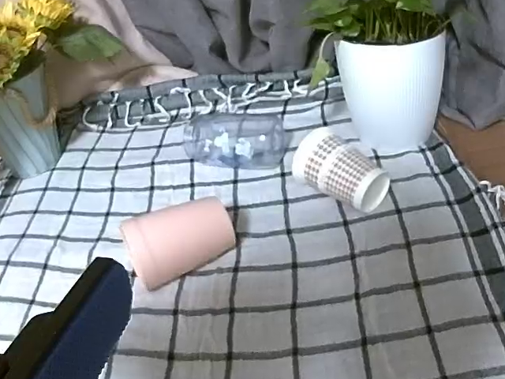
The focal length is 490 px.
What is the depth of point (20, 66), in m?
0.593
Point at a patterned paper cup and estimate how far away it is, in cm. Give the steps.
Location: (335, 168)
Opposite edges: (300, 144), (381, 202)
Apparent size = sqrt((381 - 300)^2 + (202 - 144)^2) = 100 px
Real size: about 11.1 cm
Distance from the camera = focal length * real size / apparent size = 490 * 11.1 / 100 = 54.4 cm
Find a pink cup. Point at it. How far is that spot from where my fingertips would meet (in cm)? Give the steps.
Where the fingertips would meet: at (321, 257), depth: about 12.9 cm
Pink cup: at (169, 243), depth: about 43.4 cm
Ahead = object depth - fingertip depth = 43.4 - 12.9 = 30.5 cm
Right of the fingertips: about -14.1 cm
Down from the fingertips: about 7.7 cm
Total distance = sqrt(ahead^2 + right^2 + down^2) = sqrt(30.5^2 + (-14.1)^2 + 7.7^2) = 34.5 cm
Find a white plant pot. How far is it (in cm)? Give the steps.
Location: (392, 86)
Opposite edges: (346, 97), (440, 91)
Apparent size = sqrt((440 - 346)^2 + (97 - 91)^2) = 94 px
Real size: about 11.7 cm
Distance from the camera = focal length * real size / apparent size = 490 * 11.7 / 94 = 61.0 cm
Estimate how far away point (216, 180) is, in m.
0.601
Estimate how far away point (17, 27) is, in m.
0.563
